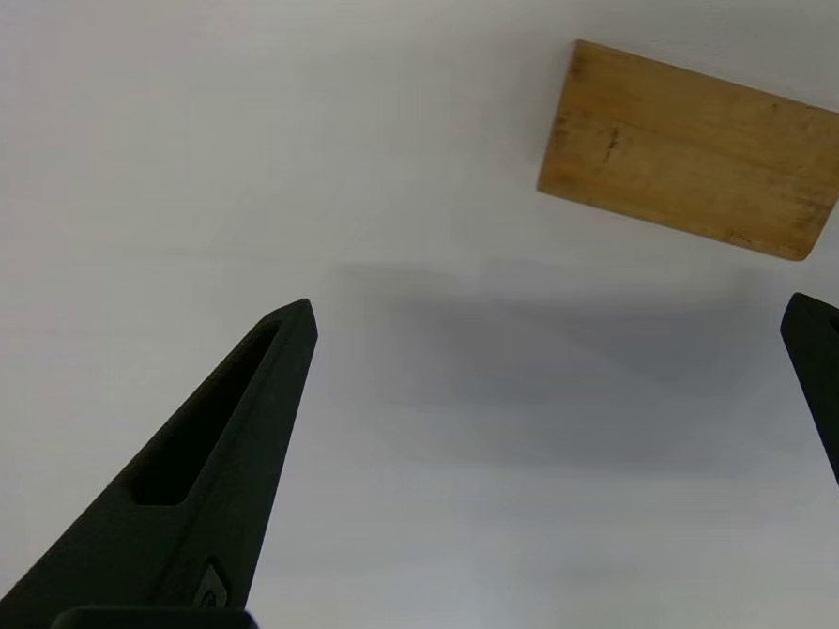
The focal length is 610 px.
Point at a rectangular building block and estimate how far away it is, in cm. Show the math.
Location: (702, 150)
Endpoints: (681, 231), (724, 81)
Size in the image = sqrt((724 - 681)^2 + (231 - 81)^2) = 156 px
Actual size: about 3.3 cm
Distance from the camera = focal length * actual size / size in the image = 610 * 3.3 / 156 = 12.9 cm
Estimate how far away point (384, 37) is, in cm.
14.4
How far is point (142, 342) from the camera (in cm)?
17.8
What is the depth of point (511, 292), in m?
0.170
